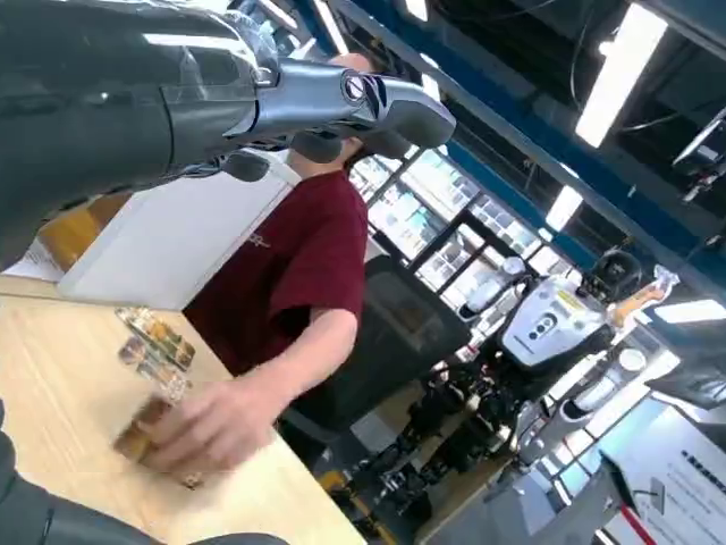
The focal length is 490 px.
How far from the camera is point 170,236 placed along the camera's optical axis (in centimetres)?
51.0

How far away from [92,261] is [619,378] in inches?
70.16

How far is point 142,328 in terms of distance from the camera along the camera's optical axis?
0.511 meters

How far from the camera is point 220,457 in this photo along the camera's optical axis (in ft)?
1.275

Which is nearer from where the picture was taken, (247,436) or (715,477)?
(247,436)

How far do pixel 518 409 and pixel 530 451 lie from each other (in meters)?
0.157

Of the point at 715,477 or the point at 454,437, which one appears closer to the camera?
the point at 454,437

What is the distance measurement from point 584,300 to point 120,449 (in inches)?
70.80

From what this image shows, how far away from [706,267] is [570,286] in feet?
6.304

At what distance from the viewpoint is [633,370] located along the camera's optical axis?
1.740 metres

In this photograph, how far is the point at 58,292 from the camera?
46.2cm

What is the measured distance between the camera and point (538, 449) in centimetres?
178.4

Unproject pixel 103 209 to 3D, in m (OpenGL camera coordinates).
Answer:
(-0.276, 0.067, -0.497)

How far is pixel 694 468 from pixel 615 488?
5.461 ft

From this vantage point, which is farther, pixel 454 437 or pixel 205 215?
pixel 454 437

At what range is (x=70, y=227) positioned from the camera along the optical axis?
1.611 ft

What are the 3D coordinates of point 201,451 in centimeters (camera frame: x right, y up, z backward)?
(-13.0, -14.4, -38.1)

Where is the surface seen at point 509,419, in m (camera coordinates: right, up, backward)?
(0.551, -0.556, -1.873)

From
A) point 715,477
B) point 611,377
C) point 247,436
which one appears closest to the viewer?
point 247,436

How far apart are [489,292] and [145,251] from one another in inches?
66.22

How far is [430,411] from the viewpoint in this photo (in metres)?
2.053

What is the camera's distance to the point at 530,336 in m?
1.839

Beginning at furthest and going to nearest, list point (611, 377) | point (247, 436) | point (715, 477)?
point (715, 477), point (611, 377), point (247, 436)
